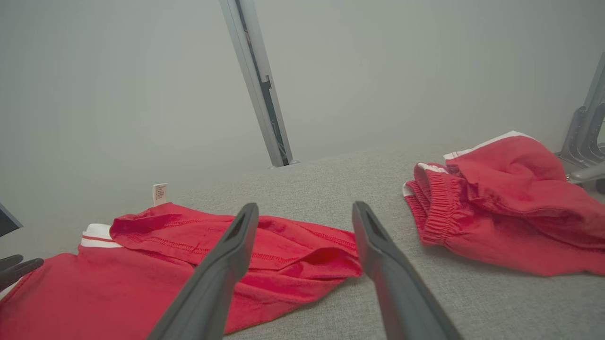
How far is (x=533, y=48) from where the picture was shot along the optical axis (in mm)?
618

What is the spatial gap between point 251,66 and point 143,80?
0.956ft

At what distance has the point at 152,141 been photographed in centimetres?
69.3

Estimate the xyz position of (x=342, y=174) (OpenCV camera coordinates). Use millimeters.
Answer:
(64, 6, 366)

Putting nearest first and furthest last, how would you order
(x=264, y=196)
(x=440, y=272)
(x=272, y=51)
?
(x=440, y=272) < (x=264, y=196) < (x=272, y=51)

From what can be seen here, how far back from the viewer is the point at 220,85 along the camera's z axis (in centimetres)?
63.4

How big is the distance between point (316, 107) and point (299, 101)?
54mm

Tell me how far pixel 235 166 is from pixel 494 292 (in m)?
0.687

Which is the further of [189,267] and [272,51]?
[272,51]

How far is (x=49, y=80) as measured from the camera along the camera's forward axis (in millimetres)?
593

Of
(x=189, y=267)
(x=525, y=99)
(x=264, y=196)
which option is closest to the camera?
(x=189, y=267)

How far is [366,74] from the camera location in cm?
64.3

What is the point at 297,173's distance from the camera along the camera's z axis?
1.339 ft

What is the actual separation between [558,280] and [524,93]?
2.536 ft

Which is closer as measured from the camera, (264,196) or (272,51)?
(264,196)

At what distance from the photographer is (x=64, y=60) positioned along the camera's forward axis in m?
0.575

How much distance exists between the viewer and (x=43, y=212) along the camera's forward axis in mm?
780

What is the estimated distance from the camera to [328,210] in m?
0.284

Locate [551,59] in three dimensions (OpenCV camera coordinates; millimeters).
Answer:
(718, -323, 633)

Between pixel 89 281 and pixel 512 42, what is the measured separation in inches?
39.19

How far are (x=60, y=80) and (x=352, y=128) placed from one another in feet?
2.677

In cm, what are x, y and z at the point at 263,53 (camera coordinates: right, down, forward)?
(-10.1, -30.7, 61.0)

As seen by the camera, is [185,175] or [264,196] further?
[185,175]
